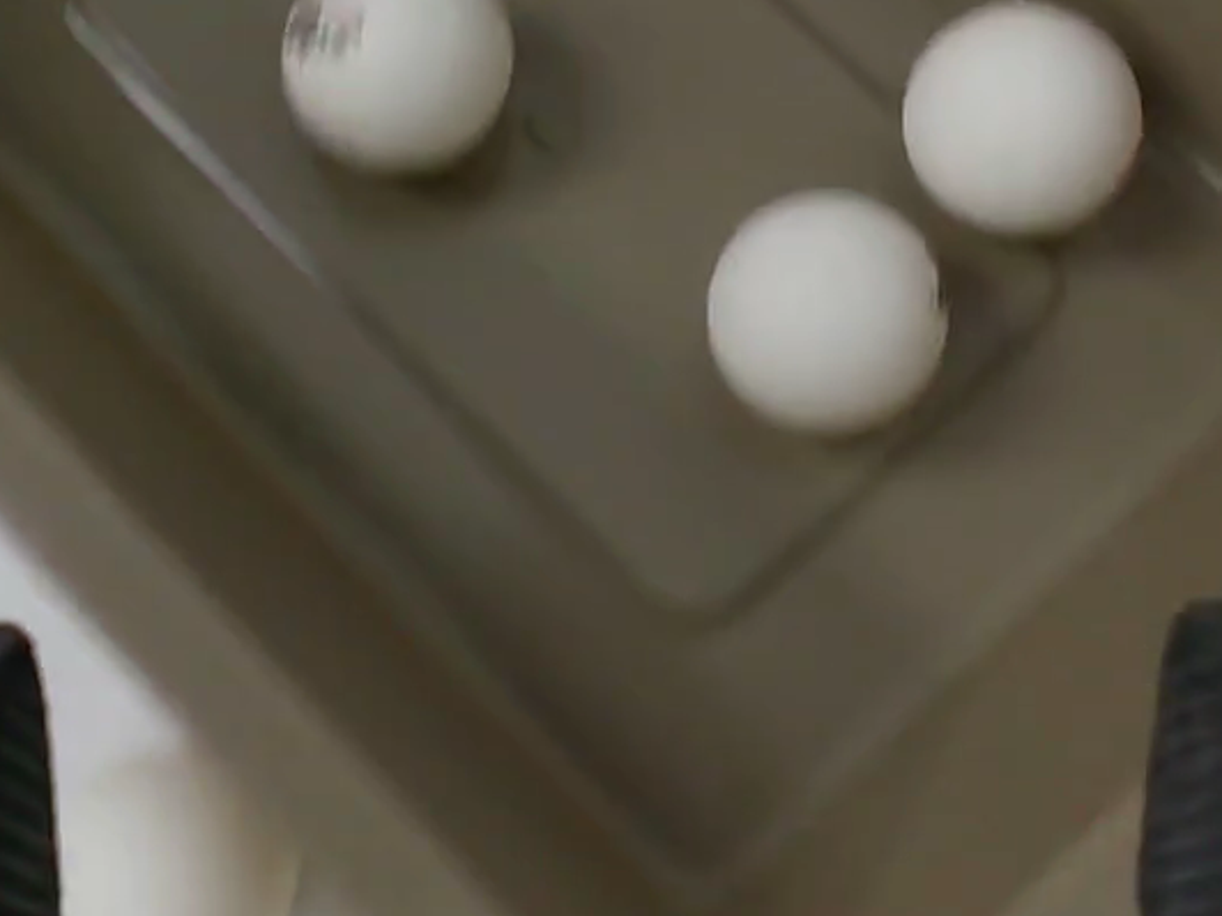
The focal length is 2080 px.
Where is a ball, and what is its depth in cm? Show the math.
Location: (825, 284)
Opposite edges: (826, 192), (826, 433)
Apparent size = 433 − 192 = 241 px
Actual size ≈ 4.1 cm
Distance from the camera = focal length × actual size / apparent size = 2080 × 4.1 / 241 = 35.4 cm
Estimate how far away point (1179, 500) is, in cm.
35.3
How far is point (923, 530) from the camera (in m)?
0.367
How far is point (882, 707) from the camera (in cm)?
35.8
